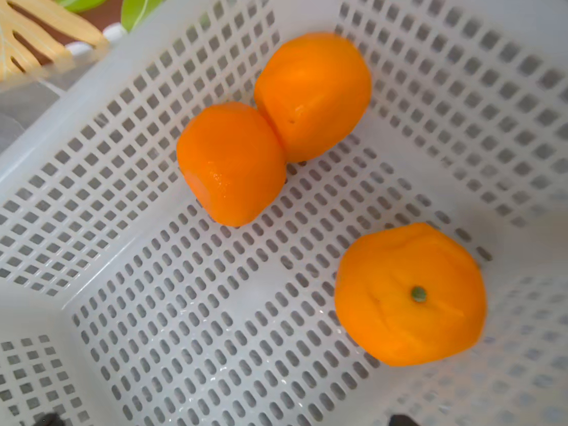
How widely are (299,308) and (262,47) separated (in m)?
0.17

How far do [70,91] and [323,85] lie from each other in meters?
0.15

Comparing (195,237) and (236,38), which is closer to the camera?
(236,38)

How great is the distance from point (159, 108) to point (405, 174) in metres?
0.18

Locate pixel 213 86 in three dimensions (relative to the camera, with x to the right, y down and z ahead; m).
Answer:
(-0.051, -0.082, 0.241)

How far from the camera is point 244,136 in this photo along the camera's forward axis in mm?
208

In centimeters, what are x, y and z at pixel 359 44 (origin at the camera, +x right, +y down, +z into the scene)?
(4.7, -10.4, 25.0)

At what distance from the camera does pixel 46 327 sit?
0.748 ft

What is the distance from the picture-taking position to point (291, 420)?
218 millimetres

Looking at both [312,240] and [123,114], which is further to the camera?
[312,240]

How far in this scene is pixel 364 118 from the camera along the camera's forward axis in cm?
27.6

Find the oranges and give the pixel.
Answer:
(410, 293)

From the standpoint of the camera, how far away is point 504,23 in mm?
194

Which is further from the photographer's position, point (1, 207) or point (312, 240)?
point (312, 240)

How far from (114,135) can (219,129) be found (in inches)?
2.70

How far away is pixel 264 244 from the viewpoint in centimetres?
25.3

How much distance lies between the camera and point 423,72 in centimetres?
23.6

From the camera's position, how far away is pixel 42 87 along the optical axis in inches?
12.76
